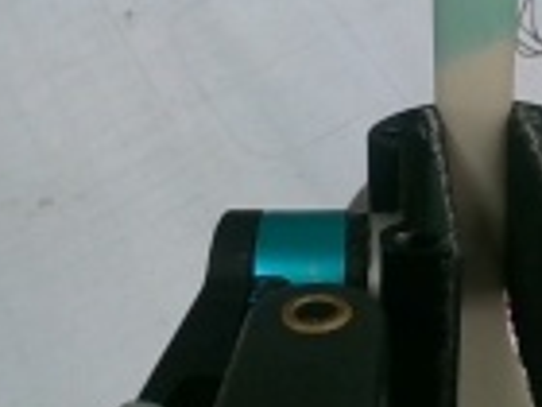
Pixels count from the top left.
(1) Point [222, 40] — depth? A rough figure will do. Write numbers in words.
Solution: Five hundred forty-nine millimetres
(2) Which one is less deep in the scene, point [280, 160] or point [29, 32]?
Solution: Point [280, 160]
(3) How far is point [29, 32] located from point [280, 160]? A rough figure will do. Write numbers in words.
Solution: Two hundred eleven millimetres
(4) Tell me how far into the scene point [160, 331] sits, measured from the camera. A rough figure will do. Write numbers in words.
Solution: Four hundred fifty-six millimetres
